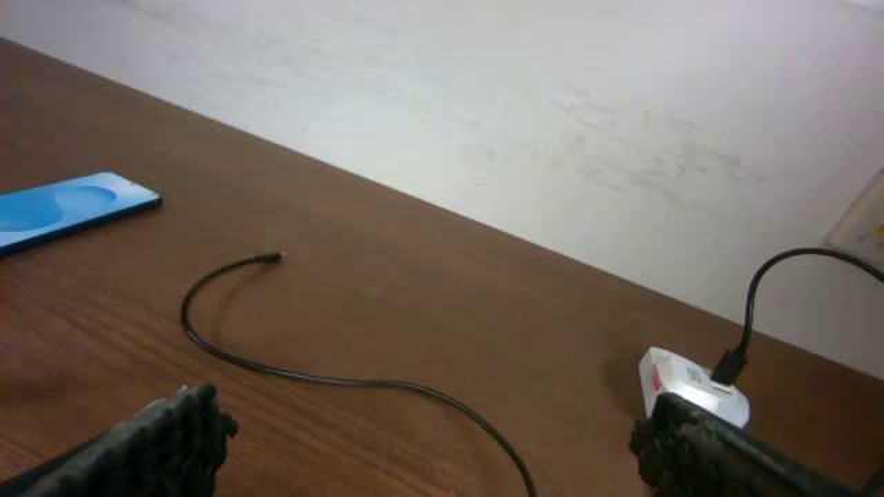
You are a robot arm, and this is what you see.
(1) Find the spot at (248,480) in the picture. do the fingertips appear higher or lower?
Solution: In the picture, the fingertips appear higher than the spot at (248,480).
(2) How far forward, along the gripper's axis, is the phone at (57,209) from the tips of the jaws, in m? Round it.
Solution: Approx. 0.29m.
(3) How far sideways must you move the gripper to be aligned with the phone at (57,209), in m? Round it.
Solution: Estimate: 0.33m to the left.
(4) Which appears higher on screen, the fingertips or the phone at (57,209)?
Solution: In the image, the phone at (57,209) appears higher than the fingertips.
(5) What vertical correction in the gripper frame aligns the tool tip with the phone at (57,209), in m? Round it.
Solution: Move the gripper 0.06m down.
